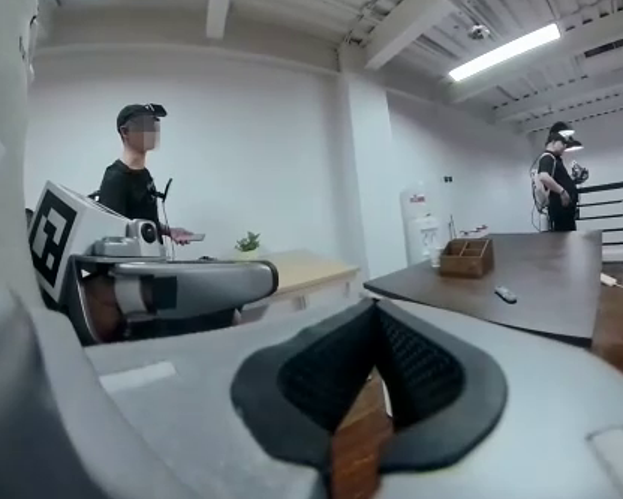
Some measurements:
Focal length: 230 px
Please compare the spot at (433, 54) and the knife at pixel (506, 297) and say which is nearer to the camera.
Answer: The knife at pixel (506, 297) is nearer.
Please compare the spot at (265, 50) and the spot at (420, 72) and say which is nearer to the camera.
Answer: The spot at (265, 50) is nearer.
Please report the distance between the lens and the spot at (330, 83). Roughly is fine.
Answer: I'd say 2.1 meters.
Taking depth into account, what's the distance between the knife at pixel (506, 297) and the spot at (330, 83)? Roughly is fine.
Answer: I'd say 2.6 meters.
